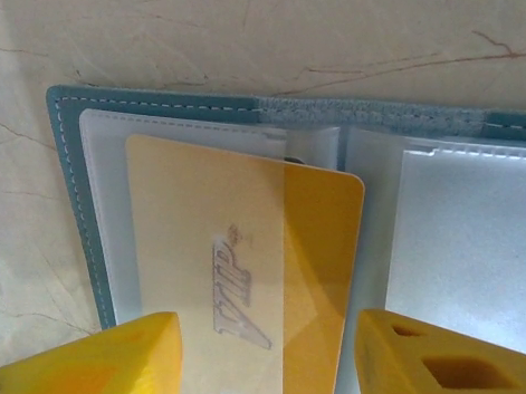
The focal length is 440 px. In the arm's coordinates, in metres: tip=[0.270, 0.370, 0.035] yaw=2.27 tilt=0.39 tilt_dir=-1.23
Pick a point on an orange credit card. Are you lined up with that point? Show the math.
Orange credit card: at (231, 258)
Going straight down, the gripper lands at: (281, 308)
Gap right in the image: about -0.012 m
Gap up in the image: about 0.011 m
Image right, in the arm's axes = (cos(yaw), sin(yaw)) = (cos(2.27), sin(2.27)) = (-0.644, 0.765)
Image up, in the arm's axes = (-sin(yaw), cos(yaw)) = (-0.765, -0.644)
Move = gap right * image right + gap up * image up = -0.012 * (-0.644, 0.765) + 0.011 * (-0.765, -0.644) = (-0.001, -0.016) m
Target = tip + move = (0.270, 0.370) + (-0.001, -0.016) = (0.269, 0.354) m
Distance to move = sqrt((-0.001)^2 + (-0.016)^2) = 0.016 m
Lined up (within 0.02 m)? 0.016 < 0.02, so yes
